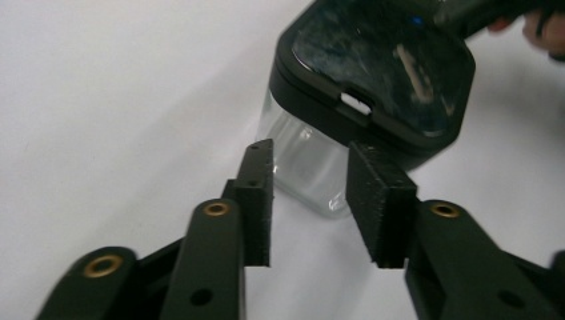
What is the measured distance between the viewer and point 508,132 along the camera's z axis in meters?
0.23

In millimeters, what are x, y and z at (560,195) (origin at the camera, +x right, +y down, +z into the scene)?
(202, 26, 207)

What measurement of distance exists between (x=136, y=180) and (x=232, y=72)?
0.10 metres

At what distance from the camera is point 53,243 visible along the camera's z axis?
0.437 ft

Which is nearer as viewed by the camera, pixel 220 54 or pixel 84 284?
pixel 84 284

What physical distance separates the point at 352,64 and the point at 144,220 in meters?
0.12

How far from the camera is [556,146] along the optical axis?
0.23 meters

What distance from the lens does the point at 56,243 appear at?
0.13m

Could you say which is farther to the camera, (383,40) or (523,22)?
(523,22)

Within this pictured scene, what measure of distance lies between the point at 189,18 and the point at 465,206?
0.24 metres

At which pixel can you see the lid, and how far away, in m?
(373, 63), 0.115 m

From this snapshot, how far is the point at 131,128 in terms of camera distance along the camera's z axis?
0.17m

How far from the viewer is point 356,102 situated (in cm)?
10.9

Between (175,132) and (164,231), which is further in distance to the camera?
(175,132)

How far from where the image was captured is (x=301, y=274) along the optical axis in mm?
147

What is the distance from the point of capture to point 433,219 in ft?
0.22

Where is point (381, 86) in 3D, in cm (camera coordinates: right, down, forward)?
(3.9, -2.8, 11.1)

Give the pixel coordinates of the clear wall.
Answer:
[303, 163]

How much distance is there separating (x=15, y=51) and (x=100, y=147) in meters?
0.09
